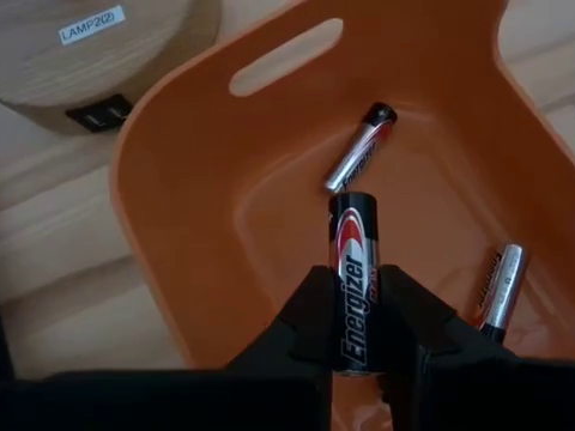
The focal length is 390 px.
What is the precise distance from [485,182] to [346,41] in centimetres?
9.0

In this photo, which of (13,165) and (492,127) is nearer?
(492,127)

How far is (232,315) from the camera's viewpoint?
149 millimetres

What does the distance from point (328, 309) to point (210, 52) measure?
0.300 ft

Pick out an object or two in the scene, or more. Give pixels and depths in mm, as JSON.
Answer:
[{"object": "black battery", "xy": [353, 281], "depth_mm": 97}]

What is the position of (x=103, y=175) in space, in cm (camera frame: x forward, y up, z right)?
(21.1, 2.1, -9.8)

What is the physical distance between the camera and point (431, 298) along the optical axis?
0.266ft

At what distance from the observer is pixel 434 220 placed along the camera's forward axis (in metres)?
0.178

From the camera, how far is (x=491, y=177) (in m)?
0.171

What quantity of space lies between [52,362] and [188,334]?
12.8 cm

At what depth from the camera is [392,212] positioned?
0.596 ft

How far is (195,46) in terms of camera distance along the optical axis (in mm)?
202

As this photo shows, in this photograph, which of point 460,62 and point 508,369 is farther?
point 460,62

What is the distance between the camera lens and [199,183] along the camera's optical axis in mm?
159

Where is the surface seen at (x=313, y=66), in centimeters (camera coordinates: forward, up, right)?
(15.0, 5.8, 1.0)

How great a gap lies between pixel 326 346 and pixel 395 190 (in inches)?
5.15

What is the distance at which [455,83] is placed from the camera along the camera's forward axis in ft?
0.529
